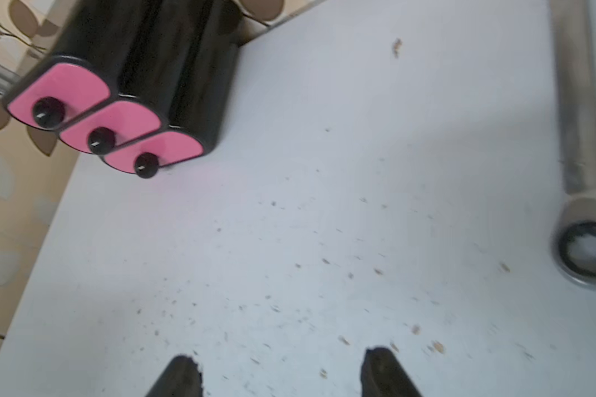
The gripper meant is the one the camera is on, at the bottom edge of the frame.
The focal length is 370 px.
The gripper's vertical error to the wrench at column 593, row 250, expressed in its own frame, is 3 centimetres down.
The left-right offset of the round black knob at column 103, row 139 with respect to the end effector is 19 centimetres to the left.
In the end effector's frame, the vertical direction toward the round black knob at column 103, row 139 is down.
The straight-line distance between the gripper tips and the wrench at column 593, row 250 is 18 centimetres.
